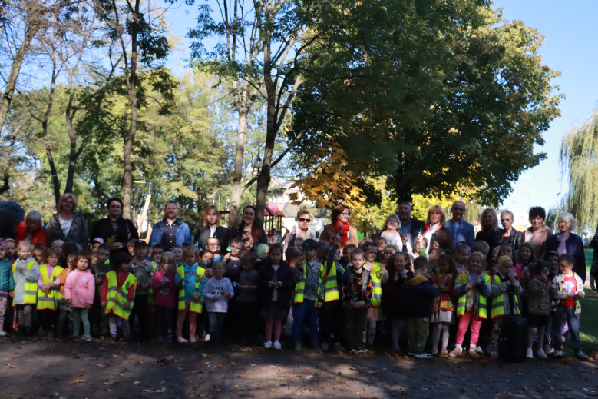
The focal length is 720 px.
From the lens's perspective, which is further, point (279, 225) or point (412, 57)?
point (279, 225)

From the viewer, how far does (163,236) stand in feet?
39.5

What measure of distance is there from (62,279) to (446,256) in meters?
5.82

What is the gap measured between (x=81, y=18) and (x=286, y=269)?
946cm

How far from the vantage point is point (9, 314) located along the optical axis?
36.5ft

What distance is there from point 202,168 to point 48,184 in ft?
40.0

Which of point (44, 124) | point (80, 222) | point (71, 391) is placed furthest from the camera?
point (44, 124)

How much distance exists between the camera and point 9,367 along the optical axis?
8.29 metres

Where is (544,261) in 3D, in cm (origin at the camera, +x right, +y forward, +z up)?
(370, 1092, -94)

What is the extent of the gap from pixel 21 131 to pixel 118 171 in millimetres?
7611

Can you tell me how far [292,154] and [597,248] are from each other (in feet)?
57.0

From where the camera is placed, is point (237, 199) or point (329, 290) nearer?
point (329, 290)

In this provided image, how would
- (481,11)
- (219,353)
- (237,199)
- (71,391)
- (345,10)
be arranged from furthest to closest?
(481,11)
(237,199)
(345,10)
(219,353)
(71,391)

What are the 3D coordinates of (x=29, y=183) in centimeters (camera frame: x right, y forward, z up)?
(-1896, 5019, 114)

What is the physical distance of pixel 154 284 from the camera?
1081 centimetres

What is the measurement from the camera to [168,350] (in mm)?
9956

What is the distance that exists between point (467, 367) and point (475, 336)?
39.4 inches

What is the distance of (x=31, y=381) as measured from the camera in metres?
7.63

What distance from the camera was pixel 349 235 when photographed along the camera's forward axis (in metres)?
12.5

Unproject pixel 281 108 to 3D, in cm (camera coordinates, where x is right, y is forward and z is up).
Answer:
(-52, 2095, 263)

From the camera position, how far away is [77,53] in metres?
16.3

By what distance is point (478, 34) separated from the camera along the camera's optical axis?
30.2 m

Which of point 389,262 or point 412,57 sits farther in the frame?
point 412,57
